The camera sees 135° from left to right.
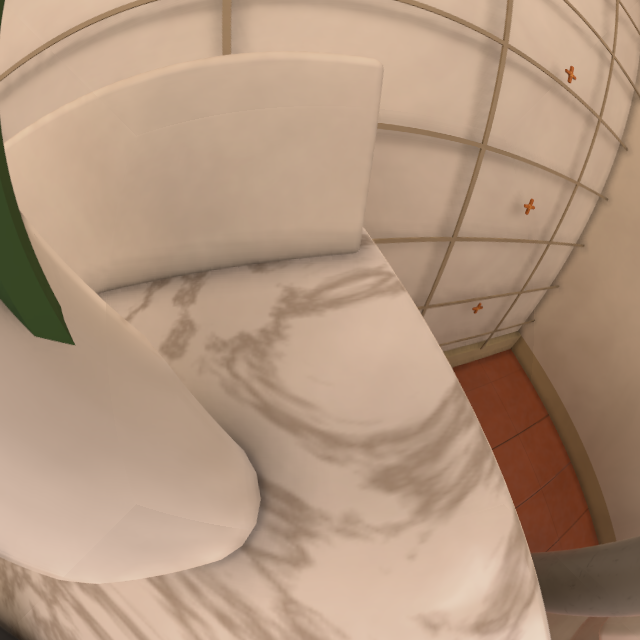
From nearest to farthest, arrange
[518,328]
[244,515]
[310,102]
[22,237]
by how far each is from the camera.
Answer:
[22,237]
[244,515]
[310,102]
[518,328]

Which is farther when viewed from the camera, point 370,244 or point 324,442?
point 370,244

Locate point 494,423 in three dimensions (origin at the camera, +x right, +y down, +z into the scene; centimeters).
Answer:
(79.3, 47.0, 100.1)

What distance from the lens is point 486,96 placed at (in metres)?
0.351

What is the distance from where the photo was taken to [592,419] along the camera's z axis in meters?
0.730

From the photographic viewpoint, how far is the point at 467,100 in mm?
360

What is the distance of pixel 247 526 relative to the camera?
4.11 inches

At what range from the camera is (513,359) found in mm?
1239

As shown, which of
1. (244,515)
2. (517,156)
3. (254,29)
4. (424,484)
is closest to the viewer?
(244,515)

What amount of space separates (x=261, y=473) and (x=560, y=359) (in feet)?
4.718

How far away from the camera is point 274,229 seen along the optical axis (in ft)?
0.821

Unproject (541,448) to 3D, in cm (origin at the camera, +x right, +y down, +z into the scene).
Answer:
(105.5, 61.2, 89.2)

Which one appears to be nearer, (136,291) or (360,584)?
(360,584)

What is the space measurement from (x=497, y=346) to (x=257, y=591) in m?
1.452

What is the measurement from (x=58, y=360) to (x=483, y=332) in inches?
52.52

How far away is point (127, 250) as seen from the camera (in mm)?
218

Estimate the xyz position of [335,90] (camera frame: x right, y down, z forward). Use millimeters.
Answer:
(12, -181, 161)

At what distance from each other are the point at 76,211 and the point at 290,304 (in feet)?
0.757

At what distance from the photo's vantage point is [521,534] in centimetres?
10.8

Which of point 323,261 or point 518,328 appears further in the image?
point 518,328

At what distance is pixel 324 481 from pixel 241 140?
251 mm

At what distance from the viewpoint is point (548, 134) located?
1.356 ft

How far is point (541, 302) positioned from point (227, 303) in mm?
1429
